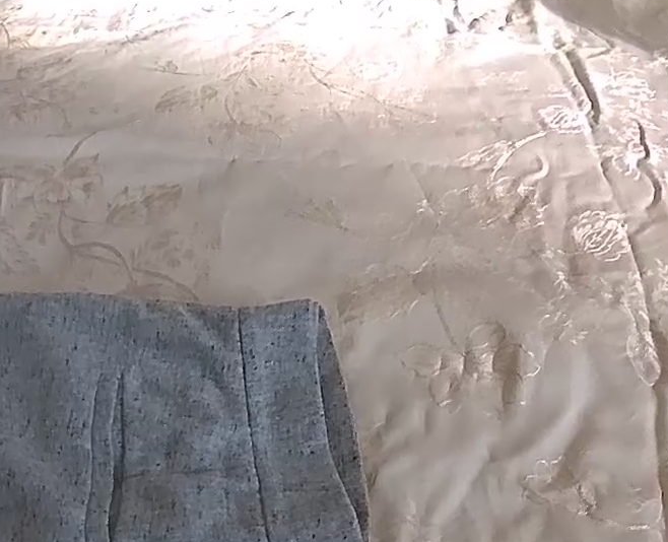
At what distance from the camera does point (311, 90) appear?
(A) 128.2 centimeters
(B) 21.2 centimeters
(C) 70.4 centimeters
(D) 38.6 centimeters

(C)

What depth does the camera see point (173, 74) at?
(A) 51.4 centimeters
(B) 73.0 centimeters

(B)

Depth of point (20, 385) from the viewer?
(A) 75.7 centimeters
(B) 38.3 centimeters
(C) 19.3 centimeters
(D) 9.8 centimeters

(B)

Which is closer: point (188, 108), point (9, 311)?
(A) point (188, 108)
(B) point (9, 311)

(B)

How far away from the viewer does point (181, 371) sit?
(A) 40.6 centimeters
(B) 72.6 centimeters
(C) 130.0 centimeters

(A)

